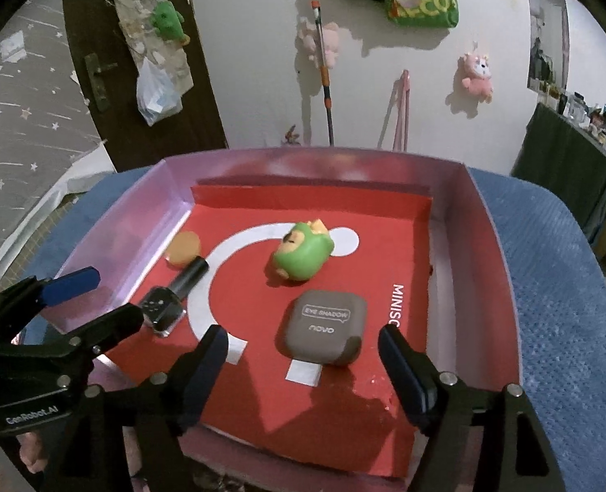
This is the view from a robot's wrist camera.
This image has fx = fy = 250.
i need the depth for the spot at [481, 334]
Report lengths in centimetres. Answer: Roughly 10.8 cm from the viewpoint.
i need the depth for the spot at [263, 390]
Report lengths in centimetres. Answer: Roughly 13.9 cm from the viewpoint.
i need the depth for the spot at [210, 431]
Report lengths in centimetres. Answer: Roughly 12.0 cm from the viewpoint.
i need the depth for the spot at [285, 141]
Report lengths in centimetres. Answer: Roughly 143.2 cm from the viewpoint.
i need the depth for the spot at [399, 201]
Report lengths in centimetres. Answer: Roughly 21.1 cm from the viewpoint.
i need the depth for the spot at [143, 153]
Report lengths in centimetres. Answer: Roughly 86.2 cm from the viewpoint.
